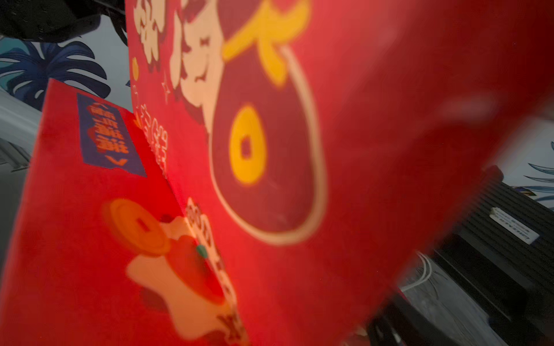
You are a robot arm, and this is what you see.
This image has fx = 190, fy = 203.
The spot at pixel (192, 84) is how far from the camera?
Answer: 7.5 centimetres
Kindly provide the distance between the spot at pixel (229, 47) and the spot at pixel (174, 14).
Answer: 5.3 centimetres
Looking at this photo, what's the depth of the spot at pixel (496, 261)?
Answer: 33.7 centimetres
